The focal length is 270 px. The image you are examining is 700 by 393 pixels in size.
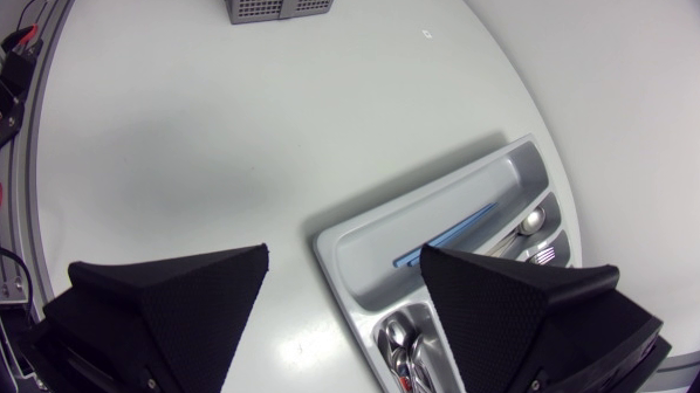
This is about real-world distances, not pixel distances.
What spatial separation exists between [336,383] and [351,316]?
8.5 cm

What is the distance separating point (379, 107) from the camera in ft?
1.008

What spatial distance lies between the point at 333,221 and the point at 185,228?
5.47 inches

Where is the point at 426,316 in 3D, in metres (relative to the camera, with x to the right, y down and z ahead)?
(0.073, 0.115, 0.228)

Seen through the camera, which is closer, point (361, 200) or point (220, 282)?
point (220, 282)

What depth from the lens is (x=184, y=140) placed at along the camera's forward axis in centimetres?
21.8

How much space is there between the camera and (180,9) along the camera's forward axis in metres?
0.241

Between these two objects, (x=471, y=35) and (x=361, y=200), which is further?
(x=471, y=35)

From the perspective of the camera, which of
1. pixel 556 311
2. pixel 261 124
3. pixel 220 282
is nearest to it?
pixel 556 311

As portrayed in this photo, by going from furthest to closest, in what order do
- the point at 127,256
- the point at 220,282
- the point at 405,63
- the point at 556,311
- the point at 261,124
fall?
the point at 405,63
the point at 261,124
the point at 127,256
the point at 220,282
the point at 556,311

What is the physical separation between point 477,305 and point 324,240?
160 mm

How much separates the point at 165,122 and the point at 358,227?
21.7 cm

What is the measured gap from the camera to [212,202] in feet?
0.712

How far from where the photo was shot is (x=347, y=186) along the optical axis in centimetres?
26.7

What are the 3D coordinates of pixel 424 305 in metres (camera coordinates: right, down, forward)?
(0.068, 0.101, 0.223)

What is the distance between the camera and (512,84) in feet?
1.505

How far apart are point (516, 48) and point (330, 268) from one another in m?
0.641

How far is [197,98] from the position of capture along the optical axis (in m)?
0.231

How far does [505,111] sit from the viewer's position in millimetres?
415

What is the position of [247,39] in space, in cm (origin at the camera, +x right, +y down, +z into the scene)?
(-12.6, -19.1, 26.7)

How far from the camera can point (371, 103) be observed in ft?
0.997

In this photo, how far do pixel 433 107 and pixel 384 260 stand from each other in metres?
0.220

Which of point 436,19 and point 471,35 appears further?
point 471,35
